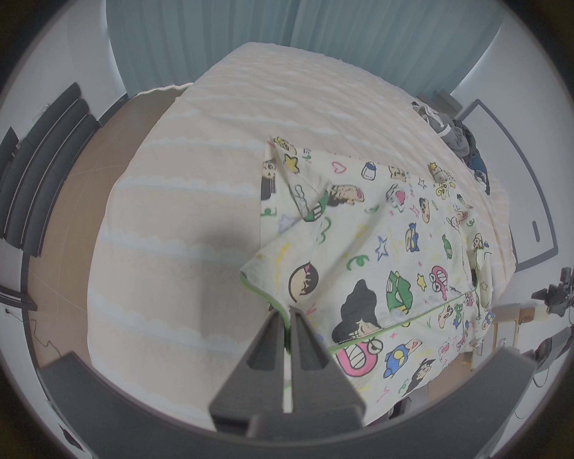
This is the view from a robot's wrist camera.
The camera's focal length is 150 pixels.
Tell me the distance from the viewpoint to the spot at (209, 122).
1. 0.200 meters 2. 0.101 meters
1.
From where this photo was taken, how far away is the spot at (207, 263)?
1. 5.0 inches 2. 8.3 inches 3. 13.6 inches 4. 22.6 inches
1.
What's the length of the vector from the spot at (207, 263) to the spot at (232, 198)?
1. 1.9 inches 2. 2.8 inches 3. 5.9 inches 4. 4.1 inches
2.
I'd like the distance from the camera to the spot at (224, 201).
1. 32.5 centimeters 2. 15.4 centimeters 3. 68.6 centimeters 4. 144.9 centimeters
2.
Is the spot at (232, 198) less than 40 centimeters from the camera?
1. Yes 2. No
1.
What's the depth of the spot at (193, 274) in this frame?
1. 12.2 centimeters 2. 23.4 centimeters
1.
